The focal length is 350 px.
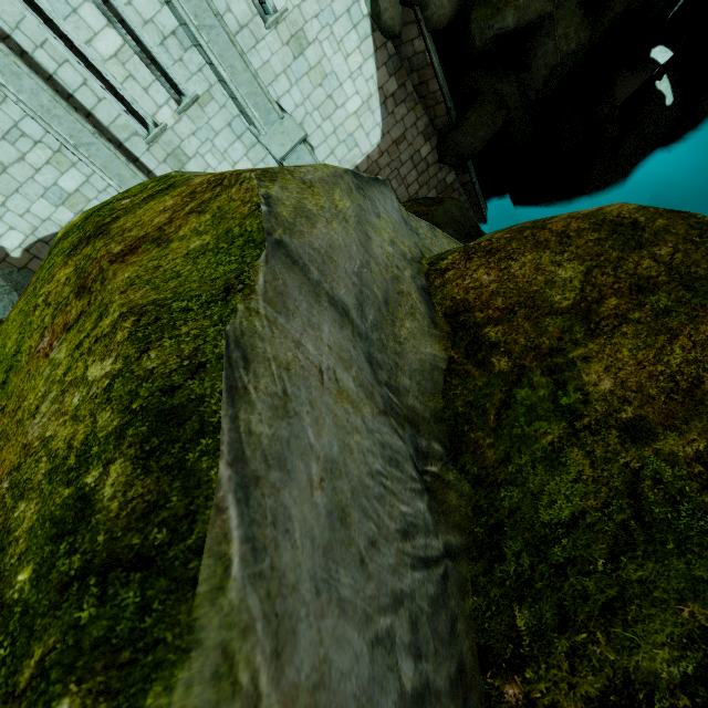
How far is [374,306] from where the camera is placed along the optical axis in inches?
66.6

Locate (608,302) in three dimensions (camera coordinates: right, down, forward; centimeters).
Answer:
(123, -25, 171)

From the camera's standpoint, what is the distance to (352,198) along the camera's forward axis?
6.63 ft

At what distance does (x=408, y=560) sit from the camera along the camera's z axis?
1156 millimetres

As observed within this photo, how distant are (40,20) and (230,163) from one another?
3.54 metres

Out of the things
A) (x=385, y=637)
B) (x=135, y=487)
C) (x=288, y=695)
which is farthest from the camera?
(x=385, y=637)

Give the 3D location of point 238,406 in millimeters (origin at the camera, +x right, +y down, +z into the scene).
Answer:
(-302, 137, 924)

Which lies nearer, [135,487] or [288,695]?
[288,695]

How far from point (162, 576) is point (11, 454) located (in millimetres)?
922

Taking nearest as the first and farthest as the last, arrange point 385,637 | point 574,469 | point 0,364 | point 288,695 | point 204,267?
point 288,695 → point 385,637 → point 204,267 → point 574,469 → point 0,364

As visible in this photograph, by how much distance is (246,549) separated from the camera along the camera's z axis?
756mm

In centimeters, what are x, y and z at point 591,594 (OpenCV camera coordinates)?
(83, 84, 123)

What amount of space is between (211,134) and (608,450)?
30.8ft

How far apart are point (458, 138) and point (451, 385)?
10.6 meters

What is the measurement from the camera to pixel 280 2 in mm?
7254

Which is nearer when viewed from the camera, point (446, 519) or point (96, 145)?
point (446, 519)

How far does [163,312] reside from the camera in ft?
3.65

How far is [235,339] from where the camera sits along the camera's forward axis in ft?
3.37

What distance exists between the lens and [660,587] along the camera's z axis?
3.88ft

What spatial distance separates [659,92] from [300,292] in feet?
47.7

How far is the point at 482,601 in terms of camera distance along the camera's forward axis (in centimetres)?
133

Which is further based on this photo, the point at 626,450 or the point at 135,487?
the point at 626,450

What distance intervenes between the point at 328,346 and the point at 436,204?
8.96m
